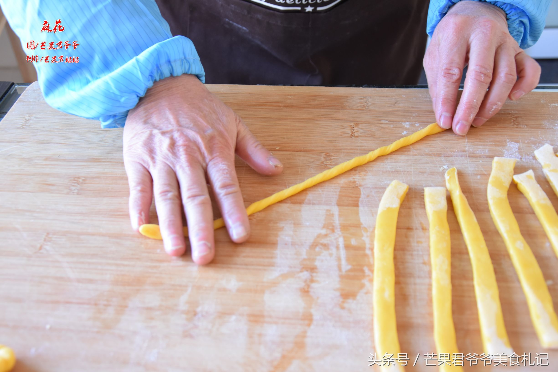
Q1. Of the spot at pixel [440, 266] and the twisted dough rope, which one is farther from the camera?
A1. the twisted dough rope

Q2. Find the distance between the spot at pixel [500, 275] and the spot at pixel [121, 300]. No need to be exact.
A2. 288 mm

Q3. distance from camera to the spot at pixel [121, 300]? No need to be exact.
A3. 381 mm

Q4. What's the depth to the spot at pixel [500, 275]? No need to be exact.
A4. 394 mm

